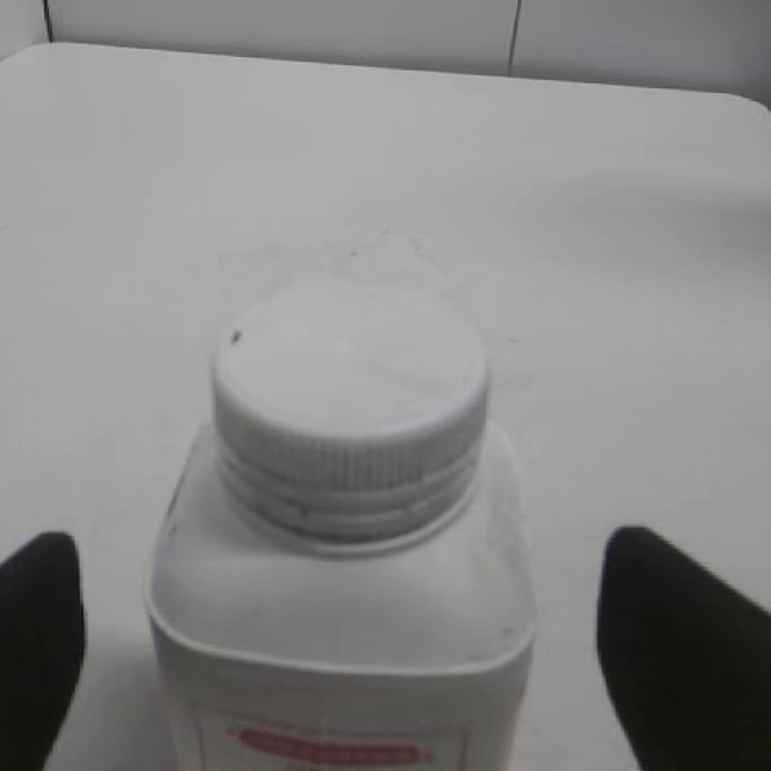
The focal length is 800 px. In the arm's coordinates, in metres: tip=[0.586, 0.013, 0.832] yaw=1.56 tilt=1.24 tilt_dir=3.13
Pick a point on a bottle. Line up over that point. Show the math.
Bottle: pixel (340, 616)
Going straight down, the gripper lands at: (341, 589)
Gap right in the picture ≈ 0.000 m
Gap up in the picture ≈ -0.010 m
Picture right, in the arm's axes = (cos(yaw), sin(yaw)) = (cos(1.56), sin(1.56)) = (0.011, 1.000)
Picture up, in the arm's axes = (-sin(yaw), cos(yaw)) = (-1.000, 0.011)
Move = gap right × picture right + gap up × picture up = 0.000 × (0.011, 1.000) + (-0.010) × (-1.000, 0.011) = (0.010, 0.000) m
New position = tip + move = (0.586, 0.013) + (0.010, 0.000) = (0.596, 0.013) m
Length of the move = √(0.010² + 0.000²) = 0.010 m
Lined up to begin with (within 0.02 m)? 0.010 < 0.02, so yes
